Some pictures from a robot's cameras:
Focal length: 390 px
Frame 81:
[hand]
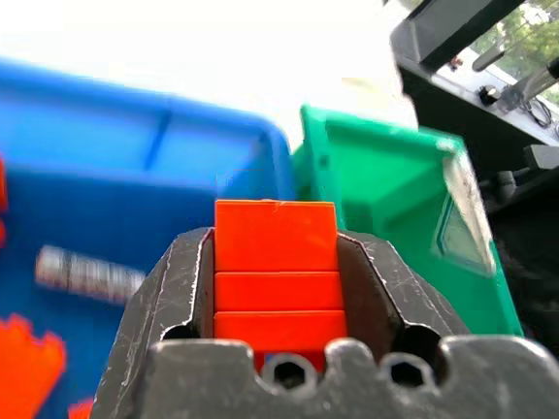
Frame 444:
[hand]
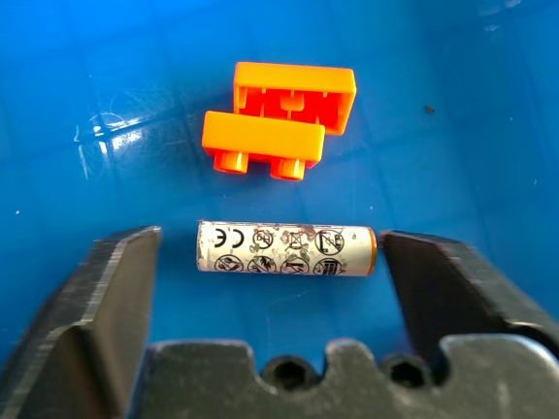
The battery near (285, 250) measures 1.3 cm across.
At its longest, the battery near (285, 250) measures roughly 4.7 cm.
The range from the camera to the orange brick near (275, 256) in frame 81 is 9.1 cm.
